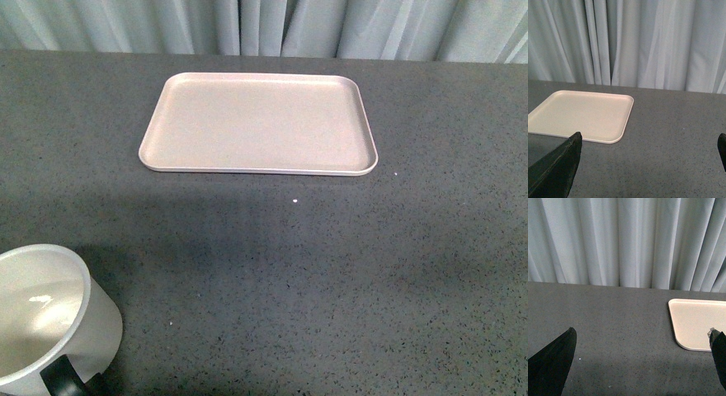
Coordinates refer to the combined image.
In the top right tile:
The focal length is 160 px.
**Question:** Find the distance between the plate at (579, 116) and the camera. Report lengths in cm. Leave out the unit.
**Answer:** 52.8

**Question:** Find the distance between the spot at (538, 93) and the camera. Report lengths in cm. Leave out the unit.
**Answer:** 67.1

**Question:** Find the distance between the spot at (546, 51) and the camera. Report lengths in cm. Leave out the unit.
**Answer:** 70.7

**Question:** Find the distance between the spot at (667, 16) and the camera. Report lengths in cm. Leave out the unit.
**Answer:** 49.4

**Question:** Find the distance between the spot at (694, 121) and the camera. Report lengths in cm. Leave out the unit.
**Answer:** 47.8

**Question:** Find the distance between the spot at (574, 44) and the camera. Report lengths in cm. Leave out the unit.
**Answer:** 65.5

